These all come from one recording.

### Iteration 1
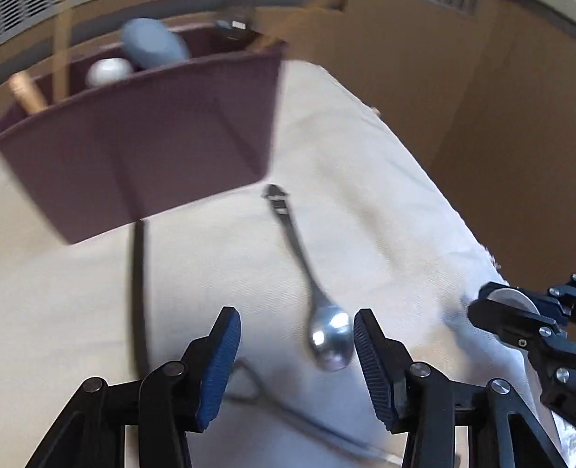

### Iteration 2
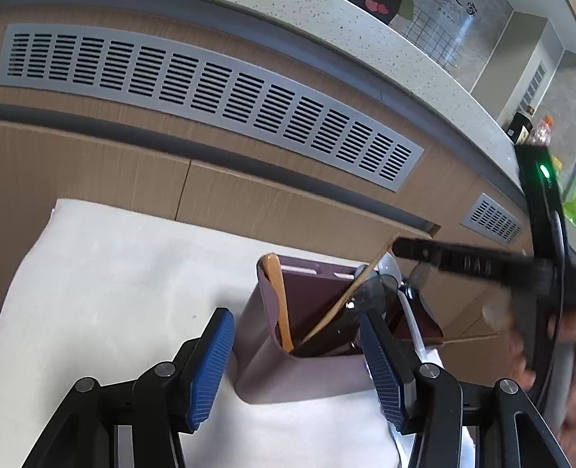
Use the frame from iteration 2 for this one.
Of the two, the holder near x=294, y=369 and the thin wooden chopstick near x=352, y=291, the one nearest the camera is the holder.
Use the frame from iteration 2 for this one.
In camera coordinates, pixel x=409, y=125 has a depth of 13.5 inches.
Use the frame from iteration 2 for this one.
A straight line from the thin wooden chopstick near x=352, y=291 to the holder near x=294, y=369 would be 3.4 inches long.
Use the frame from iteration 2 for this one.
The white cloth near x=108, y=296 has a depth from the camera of 9.4 inches.
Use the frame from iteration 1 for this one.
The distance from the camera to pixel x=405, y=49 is 16.2 inches.
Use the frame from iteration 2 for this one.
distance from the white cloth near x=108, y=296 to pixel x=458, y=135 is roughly 19.8 inches
